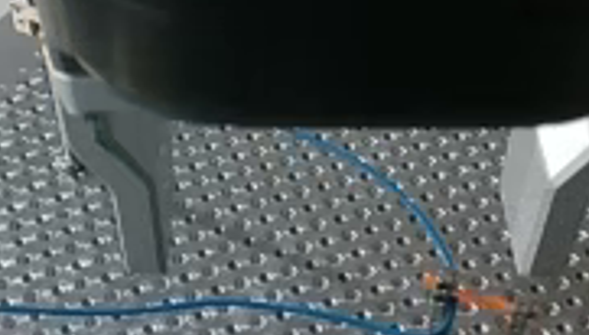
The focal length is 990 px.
Can you tell me which is farther away, pixel column 37, row 174 or pixel column 447, row 304? Use a full sentence. Answer: Between pixel column 37, row 174 and pixel column 447, row 304, the one lying at greater depth is pixel column 37, row 174.
Can you tell me which is farther away, pixel column 37, row 50 or pixel column 314, row 271? Use a full sentence. Answer: Between pixel column 37, row 50 and pixel column 314, row 271, the one lying at greater depth is pixel column 37, row 50.
Can you tell me which is farther away, pixel column 34, row 47 or pixel column 304, row 252? Use a full sentence. Answer: Between pixel column 34, row 47 and pixel column 304, row 252, the one lying at greater depth is pixel column 34, row 47.
At what distance from the camera does pixel column 278, row 255 appear (cm)? Use a full sentence. Answer: The z-distance from the camera to pixel column 278, row 255 is 57.4 cm.
